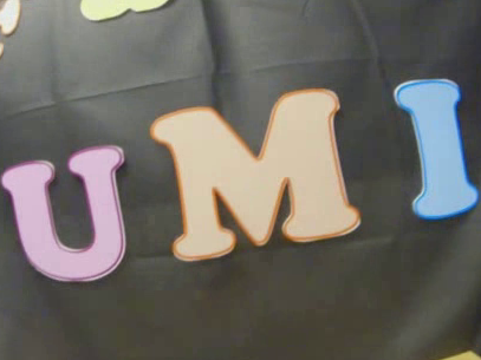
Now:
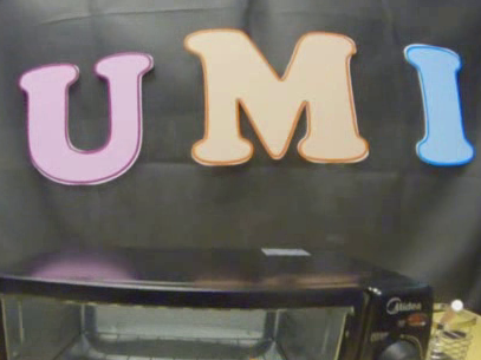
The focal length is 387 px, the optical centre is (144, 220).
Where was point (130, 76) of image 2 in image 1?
[103, 173]
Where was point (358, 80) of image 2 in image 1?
[344, 141]
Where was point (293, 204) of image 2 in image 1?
[285, 283]
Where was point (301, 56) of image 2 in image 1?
[278, 125]
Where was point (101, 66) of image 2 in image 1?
[73, 163]
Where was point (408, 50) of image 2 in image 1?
[399, 91]
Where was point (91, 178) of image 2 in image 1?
[85, 275]
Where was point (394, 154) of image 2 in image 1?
[389, 213]
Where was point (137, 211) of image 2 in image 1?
[134, 305]
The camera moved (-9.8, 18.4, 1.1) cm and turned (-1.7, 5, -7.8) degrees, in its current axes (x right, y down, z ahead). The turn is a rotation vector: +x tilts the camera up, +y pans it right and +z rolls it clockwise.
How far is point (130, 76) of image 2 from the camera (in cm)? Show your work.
Match in image 1: (103, 173)
Lens distortion: too large to triangulate
Estimated depth: about 73.6 cm
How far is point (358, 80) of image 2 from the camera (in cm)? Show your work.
Match in image 1: (344, 141)
Lens distortion: too large to triangulate
Estimated depth: about 64.5 cm
